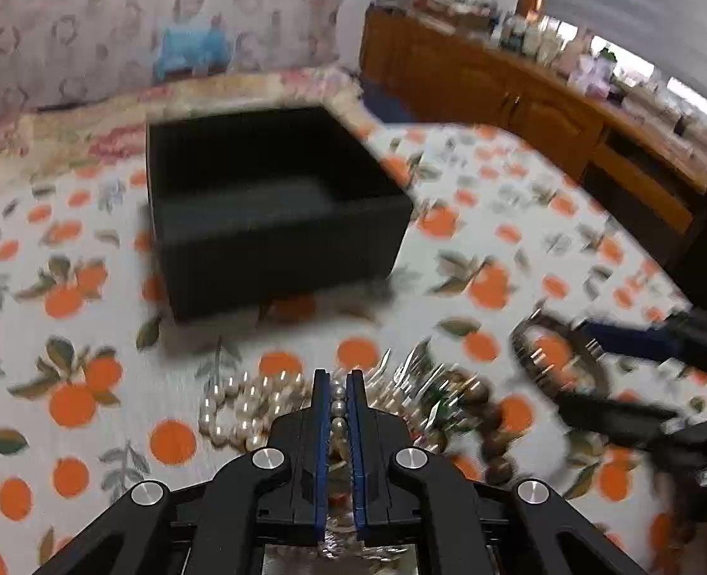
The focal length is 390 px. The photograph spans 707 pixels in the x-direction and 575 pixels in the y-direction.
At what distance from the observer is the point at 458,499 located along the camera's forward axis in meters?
0.065

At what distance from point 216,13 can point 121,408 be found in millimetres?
2050

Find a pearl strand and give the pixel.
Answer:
(245,412)

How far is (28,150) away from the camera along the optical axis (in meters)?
0.780

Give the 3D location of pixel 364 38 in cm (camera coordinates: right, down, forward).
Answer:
(7.6, -145.8, 195.6)

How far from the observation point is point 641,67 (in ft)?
3.670

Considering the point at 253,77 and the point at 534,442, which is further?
the point at 253,77

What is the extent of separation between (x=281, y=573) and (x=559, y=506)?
111 mm

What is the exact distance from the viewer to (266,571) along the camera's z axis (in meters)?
0.117

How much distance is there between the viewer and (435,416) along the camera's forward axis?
6.40 inches

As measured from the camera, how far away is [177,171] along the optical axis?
239 millimetres

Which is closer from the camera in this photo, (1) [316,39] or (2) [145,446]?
(2) [145,446]

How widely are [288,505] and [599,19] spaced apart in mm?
2000

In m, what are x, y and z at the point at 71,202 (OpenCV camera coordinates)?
(-0.210, -0.063, 0.231)

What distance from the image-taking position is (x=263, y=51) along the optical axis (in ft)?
5.730

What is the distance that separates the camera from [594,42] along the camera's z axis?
124.0 centimetres

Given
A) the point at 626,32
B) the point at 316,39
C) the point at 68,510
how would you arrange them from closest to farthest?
the point at 68,510, the point at 626,32, the point at 316,39

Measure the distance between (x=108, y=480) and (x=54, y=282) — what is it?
0.420 ft
